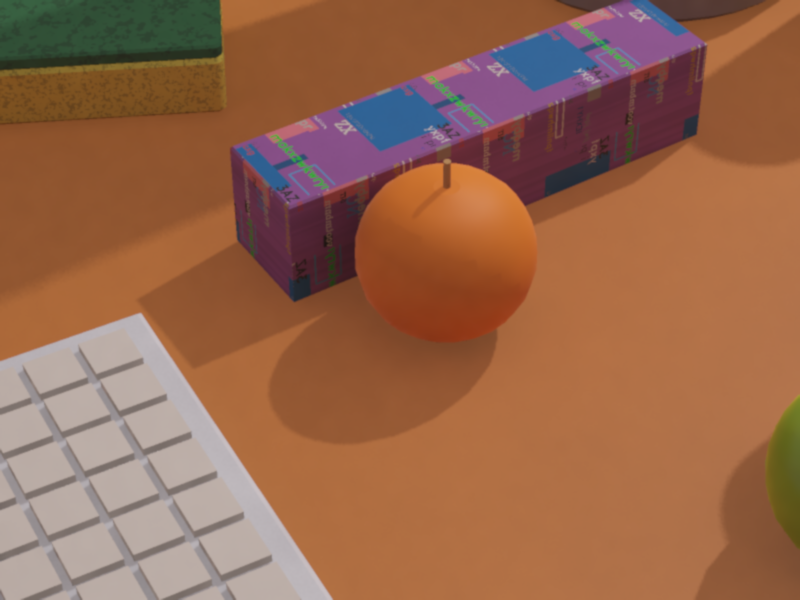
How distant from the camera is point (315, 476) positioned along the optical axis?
60.6 cm

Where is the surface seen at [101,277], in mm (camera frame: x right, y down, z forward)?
(-104, -8, 678)

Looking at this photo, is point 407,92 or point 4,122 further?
point 4,122

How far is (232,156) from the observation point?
2.184ft

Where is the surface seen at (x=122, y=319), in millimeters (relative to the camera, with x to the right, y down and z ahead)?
(-91, 6, 641)

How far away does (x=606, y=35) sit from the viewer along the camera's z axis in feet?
2.343

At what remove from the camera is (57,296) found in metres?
0.671

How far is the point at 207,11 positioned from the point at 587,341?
0.209 meters

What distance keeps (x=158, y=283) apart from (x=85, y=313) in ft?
0.092

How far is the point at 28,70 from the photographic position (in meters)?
0.730

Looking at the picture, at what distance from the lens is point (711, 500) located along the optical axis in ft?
1.960

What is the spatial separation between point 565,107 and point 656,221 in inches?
2.12

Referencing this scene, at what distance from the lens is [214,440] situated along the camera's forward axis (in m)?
0.598

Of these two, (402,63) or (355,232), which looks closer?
(355,232)

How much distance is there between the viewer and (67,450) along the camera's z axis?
595 mm

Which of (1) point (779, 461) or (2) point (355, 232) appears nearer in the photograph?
(1) point (779, 461)

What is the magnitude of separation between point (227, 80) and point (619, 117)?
0.161m

